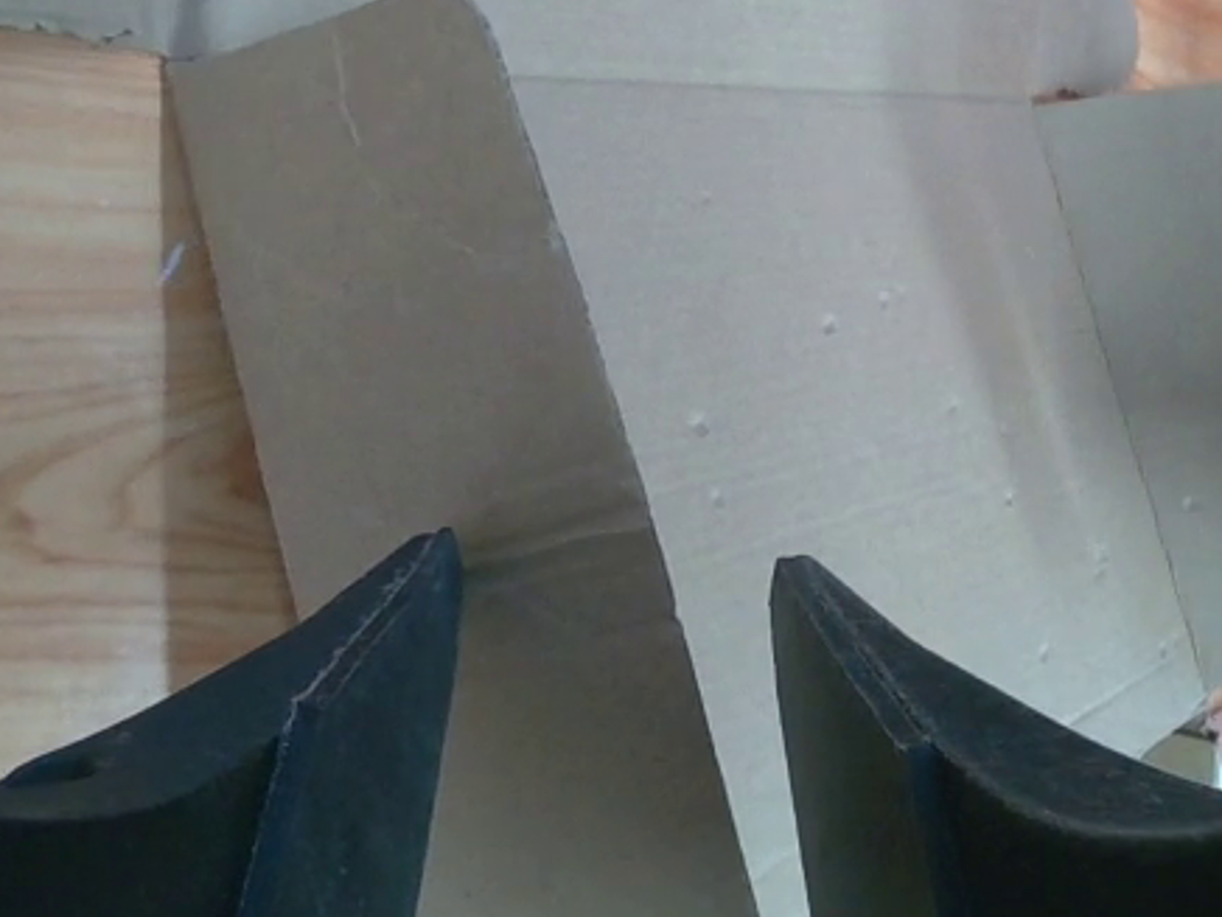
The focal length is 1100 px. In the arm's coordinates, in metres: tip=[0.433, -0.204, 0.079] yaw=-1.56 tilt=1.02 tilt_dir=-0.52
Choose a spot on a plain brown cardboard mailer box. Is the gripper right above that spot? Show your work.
Plain brown cardboard mailer box: pixel (786, 290)
Going straight down, the gripper lands at: (608, 561)
Error right in the image ≈ 0.093 m
Error up in the image ≈ 0.045 m
Image right, in the arm's axes = (cos(yaw), sin(yaw)) = (cos(-1.56), sin(-1.56)) = (0.011, -1.000)
Image up, in the arm's axes = (-sin(yaw), cos(yaw)) = (1.000, 0.011)
Move = error right × image right + error up × image up = 0.093 × (0.011, -1.000) + 0.045 × (1.000, 0.011) = (0.046, -0.093) m
Goal = tip + move = (0.433, -0.204) + (0.046, -0.093) = (0.479, -0.297) m
Length of the move = √(0.046² + (-0.093)²) = 0.104 m
Lined up (within 0.02 m)? 0.104 ≥ 0.02, so no
